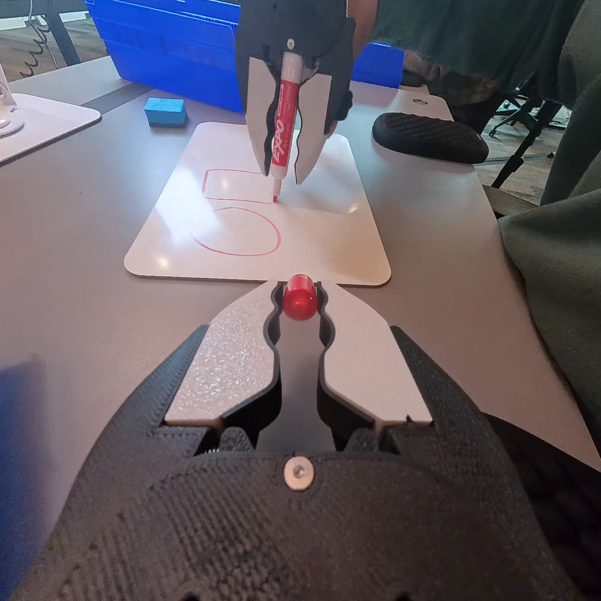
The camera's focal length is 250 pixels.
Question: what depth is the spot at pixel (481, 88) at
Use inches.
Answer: 32.7 in

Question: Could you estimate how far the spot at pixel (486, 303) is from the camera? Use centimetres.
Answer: 22.2 cm

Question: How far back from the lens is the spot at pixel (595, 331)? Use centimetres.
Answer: 16.8 cm

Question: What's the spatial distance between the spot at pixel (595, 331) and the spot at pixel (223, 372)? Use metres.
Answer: 0.239 m

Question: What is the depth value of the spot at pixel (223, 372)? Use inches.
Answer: 3.0 in

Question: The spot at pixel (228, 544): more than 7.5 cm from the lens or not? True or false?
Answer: false

